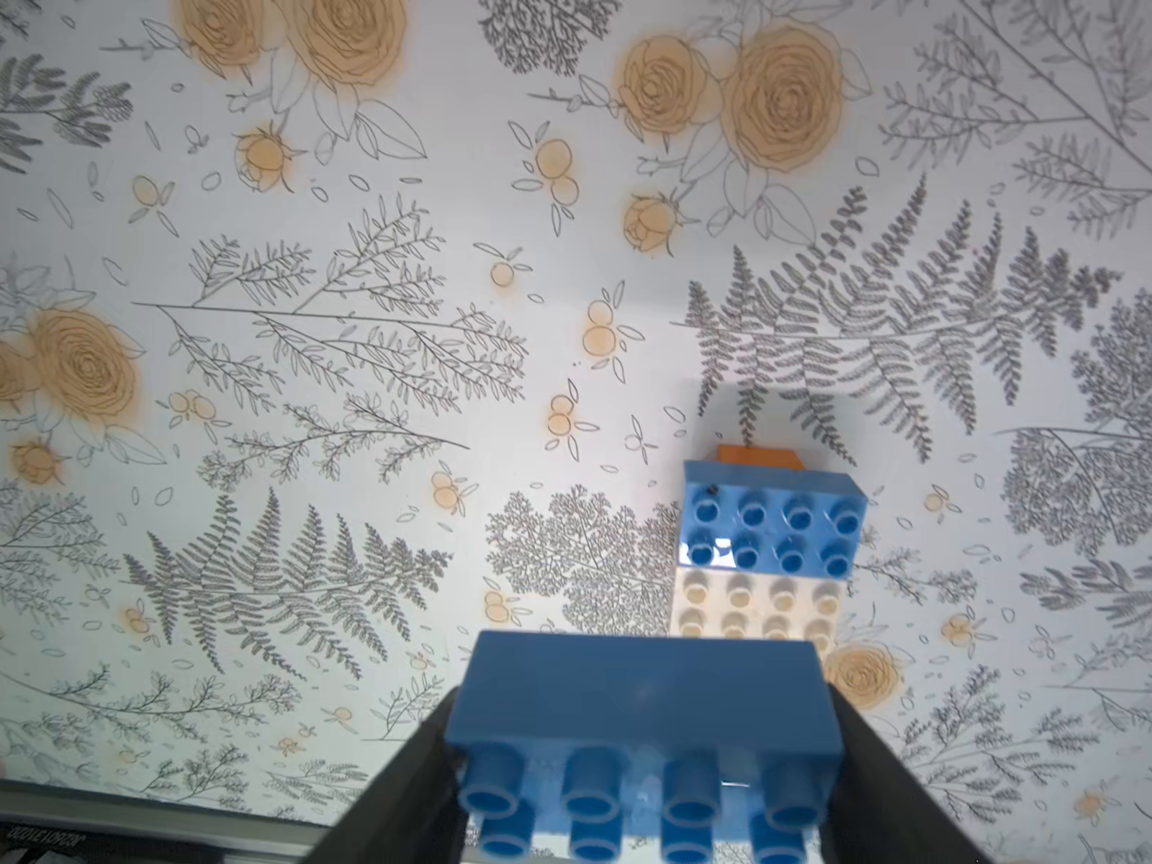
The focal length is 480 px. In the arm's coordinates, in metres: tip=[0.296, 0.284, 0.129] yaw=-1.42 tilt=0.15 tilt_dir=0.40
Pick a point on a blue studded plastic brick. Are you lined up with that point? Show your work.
Blue studded plastic brick: at (573, 748)
Spot straight below the gripper: (638, 711)
Offset right in the picture ≈ -0.009 m
Offset up in the picture ≈ 0.012 m (as if seen from straight overhead; perspective puts the point's pixel below the landing spot)
Picture right, in the arm's axes = (cos(yaw), sin(yaw)) = (cos(-1.42), sin(-1.42)) = (0.150, -0.989)
Picture up, in the arm's axes = (-sin(yaw), cos(yaw)) = (0.989, 0.150)
Move = offset right × picture right + offset up × picture up = -0.009 × (0.150, -0.989) + 0.012 × (0.989, 0.150) = (0.011, 0.011) m
Goal = tip + move = (0.296, 0.284) + (0.011, 0.011) = (0.307, 0.295) m
Distance to move = √(0.011² + 0.011²) = 0.016 m
Lined up (within 0.02 m)? 0.016 < 0.02, so yes
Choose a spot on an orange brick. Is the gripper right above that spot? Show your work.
Orange brick: at (741, 454)
Spot straight below the gripper: (638, 711)
Offset right in the picture ≈ 0.038 m
Offset up in the picture ≈ 0.008 m
Picture right, in the arm's axes = (cos(yaw), sin(yaw)) = (cos(-1.42), sin(-1.42)) = (0.150, -0.989)
Picture up, in the arm's axes = (-sin(yaw), cos(yaw)) = (0.989, 0.150)
Move = offset right × picture right + offset up × picture up = 0.038 × (0.150, -0.989) + 0.008 × (0.989, 0.150) = (0.014, -0.036) m
Goal = tip + move = (0.296, 0.284) + (0.014, -0.036) = (0.310, 0.248) m
Distance to move = √(0.014² + (-0.036)²) = 0.039 m
Lined up (within 0.02 m)? 0.039 ≥ 0.02, so no
